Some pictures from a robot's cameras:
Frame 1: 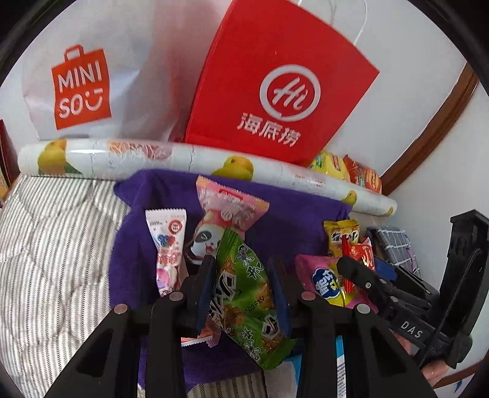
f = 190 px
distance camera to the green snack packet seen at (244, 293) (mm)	99
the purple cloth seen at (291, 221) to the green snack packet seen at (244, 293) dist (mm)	196
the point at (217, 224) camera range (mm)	166
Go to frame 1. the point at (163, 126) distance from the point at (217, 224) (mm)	170
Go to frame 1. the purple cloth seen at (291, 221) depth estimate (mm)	277
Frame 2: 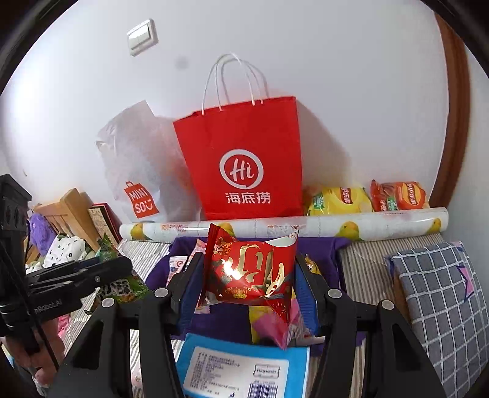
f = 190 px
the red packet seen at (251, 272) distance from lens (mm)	102
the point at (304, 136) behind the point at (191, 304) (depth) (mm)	314
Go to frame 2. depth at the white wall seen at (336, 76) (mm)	294
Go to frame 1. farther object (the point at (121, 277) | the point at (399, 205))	point at (399, 205)
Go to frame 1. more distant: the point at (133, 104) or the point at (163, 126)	point at (163, 126)
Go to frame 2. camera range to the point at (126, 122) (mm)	290
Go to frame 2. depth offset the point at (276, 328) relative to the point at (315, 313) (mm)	122
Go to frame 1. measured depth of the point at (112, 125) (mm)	166
